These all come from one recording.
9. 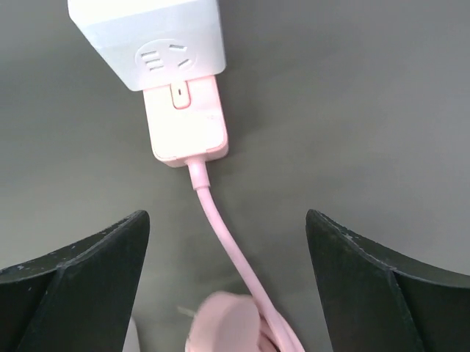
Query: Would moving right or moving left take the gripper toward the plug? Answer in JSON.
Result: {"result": "left"}
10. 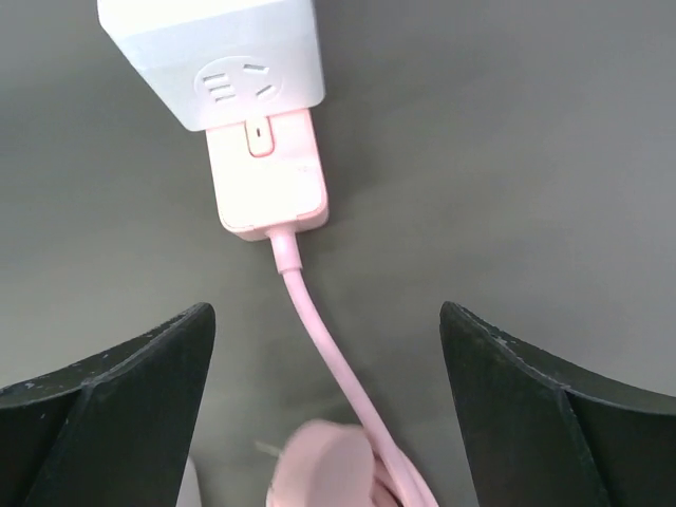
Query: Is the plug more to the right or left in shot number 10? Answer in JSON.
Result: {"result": "left"}
